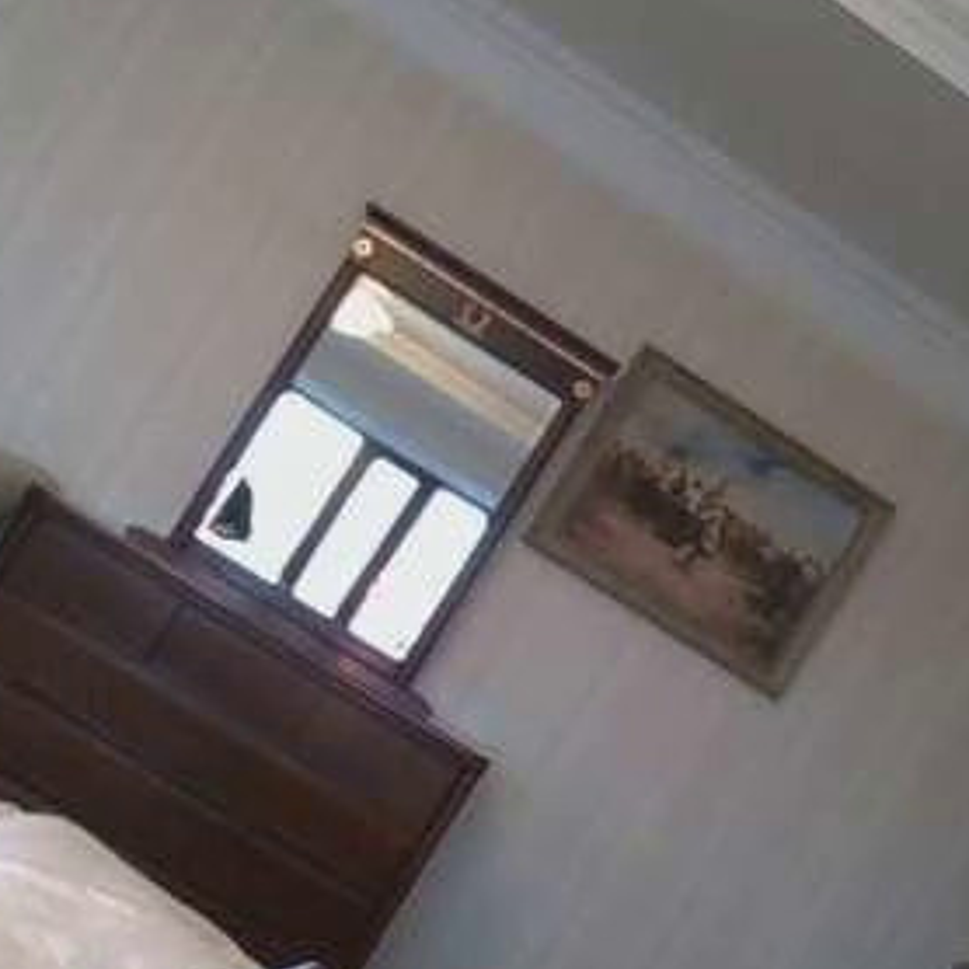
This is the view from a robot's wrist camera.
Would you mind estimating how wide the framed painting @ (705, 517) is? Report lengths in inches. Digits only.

30.5

